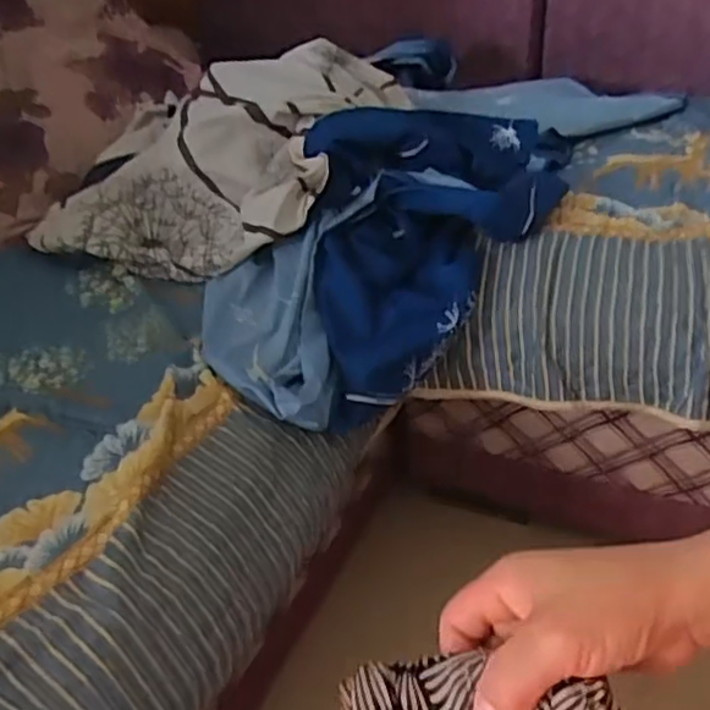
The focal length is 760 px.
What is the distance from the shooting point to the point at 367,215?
89.6cm

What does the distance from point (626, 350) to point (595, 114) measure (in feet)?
1.628

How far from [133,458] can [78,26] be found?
2.658 feet

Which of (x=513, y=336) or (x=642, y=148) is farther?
(x=642, y=148)

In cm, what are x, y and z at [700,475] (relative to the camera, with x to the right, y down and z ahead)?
(38.3, 13.4, 84.2)

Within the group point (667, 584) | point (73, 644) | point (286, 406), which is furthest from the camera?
point (286, 406)

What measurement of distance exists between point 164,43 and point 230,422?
2.778 ft

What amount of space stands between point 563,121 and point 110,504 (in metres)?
0.836

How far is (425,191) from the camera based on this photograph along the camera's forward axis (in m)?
0.863

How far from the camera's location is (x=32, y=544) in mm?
590

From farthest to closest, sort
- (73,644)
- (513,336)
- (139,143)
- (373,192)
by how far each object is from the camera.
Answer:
(139,143), (373,192), (513,336), (73,644)

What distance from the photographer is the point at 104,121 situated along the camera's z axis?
1106mm

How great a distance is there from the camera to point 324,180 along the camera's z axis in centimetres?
89.1

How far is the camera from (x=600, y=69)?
1346 millimetres

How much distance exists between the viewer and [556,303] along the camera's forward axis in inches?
32.35

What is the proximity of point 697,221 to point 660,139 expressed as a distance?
0.942 ft

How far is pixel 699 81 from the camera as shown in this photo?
1294 millimetres

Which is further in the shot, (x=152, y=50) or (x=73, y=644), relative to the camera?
(x=152, y=50)

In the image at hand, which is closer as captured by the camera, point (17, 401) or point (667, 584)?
point (667, 584)

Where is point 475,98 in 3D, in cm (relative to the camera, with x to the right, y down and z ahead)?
(18.2, -38.6, 115.2)

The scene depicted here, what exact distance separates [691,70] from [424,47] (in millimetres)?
458

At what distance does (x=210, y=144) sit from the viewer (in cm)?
90.5

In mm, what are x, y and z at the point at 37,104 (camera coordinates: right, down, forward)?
(-437, -344, 1045)
